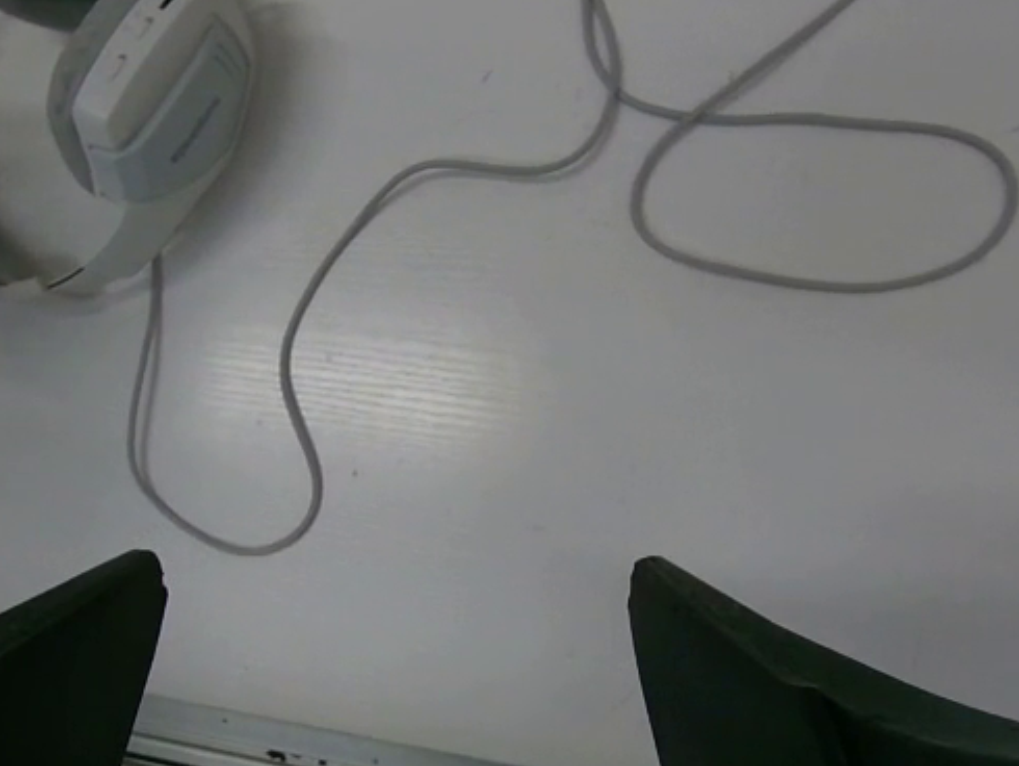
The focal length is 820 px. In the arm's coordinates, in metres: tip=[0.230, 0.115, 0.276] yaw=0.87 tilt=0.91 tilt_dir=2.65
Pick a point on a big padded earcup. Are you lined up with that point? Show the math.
Big padded earcup: pixel (111, 9)
Spot straight below the gripper: (553, 510)
Offset right in the picture ≈ -0.187 m
Offset up in the picture ≈ 0.226 m
Picture right, in the arm's axes = (cos(yaw), sin(yaw)) = (cos(0.87), sin(0.87)) = (0.645, 0.764)
Picture up, in the arm's axes = (-sin(yaw), cos(yaw)) = (-0.764, 0.645)
Move = offset right · picture right + offset up · picture up = -0.187 · (0.645, 0.764) + 0.226 · (-0.764, 0.645) = (-0.293, 0.003) m
New position = tip + move = (0.230, 0.115) + (-0.293, 0.003) = (-0.063, 0.118) m
Distance to move = √((-0.293)² + 0.003²) = 0.293 m
Lined up (within 0.02 m)? 0.293 ≥ 0.02, so no
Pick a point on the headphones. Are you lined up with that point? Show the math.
Headphones: pixel (152, 71)
Spot straight below the gripper: (553, 510)
Offset right in the picture ≈ -0.167 m
Offset up in the picture ≈ 0.197 m
Picture right, in the arm's axes = (cos(yaw), sin(yaw)) = (cos(0.87), sin(0.87)) = (0.645, 0.764)
Picture up, in the arm's axes = (-sin(yaw), cos(yaw)) = (-0.764, 0.645)
Move = offset right · picture right + offset up · picture up = -0.167 · (0.645, 0.764) + 0.197 · (-0.764, 0.645) = (-0.258, -0.001) m
New position = tip + move = (0.230, 0.115) + (-0.258, -0.001) = (-0.028, 0.114) m
Distance to move = √((-0.258)² + (-0.001)²) = 0.258 m
Lined up (within 0.02 m)? 0.258 ≥ 0.02, so no
